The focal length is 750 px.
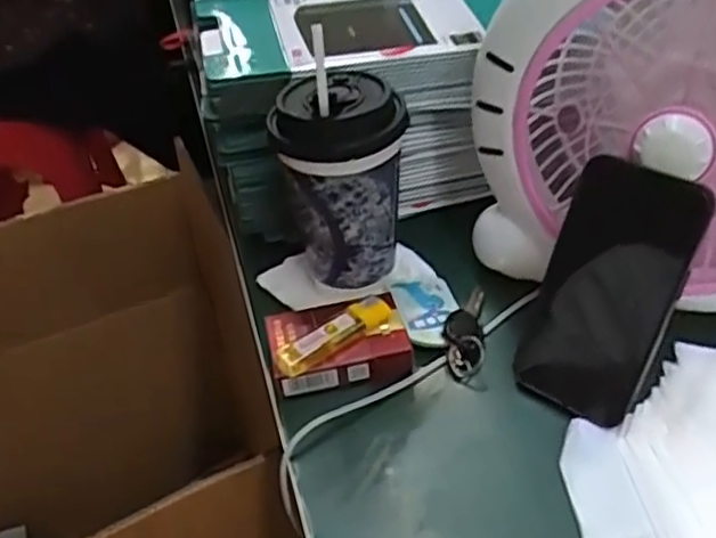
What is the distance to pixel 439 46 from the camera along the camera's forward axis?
19.98 inches

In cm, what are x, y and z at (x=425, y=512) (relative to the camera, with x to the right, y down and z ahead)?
(3.7, 13.3, 40.7)

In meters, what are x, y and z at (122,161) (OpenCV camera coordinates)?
(-0.574, -0.263, 1.823)

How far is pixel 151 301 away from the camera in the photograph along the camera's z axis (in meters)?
0.88

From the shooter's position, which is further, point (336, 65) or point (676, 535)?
point (336, 65)

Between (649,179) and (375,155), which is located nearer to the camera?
(649,179)

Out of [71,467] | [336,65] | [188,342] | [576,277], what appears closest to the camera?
[576,277]

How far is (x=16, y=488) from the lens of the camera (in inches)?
40.19

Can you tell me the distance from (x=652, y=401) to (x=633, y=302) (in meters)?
0.07

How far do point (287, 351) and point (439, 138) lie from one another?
0.655 ft

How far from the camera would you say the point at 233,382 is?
1.03 metres

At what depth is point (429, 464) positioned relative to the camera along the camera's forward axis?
16.85 inches

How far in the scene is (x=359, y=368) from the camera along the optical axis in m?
0.47

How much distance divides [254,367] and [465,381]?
1.945 ft

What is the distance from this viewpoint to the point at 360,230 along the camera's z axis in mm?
480

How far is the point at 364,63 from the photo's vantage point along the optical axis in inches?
19.12

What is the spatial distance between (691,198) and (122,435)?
2.876ft

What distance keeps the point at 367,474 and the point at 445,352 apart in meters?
0.10

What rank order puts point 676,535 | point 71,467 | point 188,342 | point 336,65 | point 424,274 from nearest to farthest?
1. point 676,535
2. point 336,65
3. point 424,274
4. point 188,342
5. point 71,467

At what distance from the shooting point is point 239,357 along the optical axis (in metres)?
1.00

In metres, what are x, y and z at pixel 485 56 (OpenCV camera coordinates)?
(0.077, -0.129, 0.455)

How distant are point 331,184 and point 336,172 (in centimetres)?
1.0

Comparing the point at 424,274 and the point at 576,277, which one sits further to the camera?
the point at 424,274
